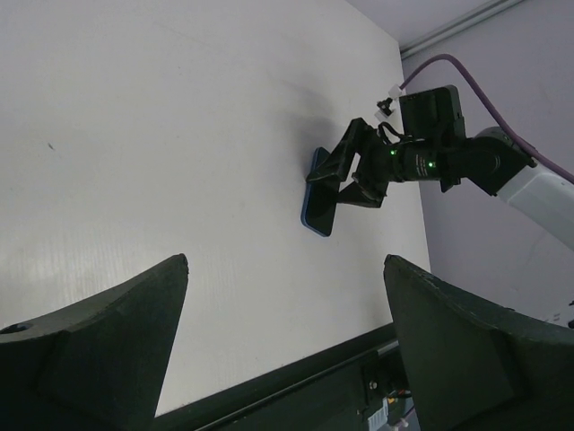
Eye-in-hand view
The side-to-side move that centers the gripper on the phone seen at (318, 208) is 5 cm right.
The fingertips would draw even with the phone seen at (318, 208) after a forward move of 30 cm.
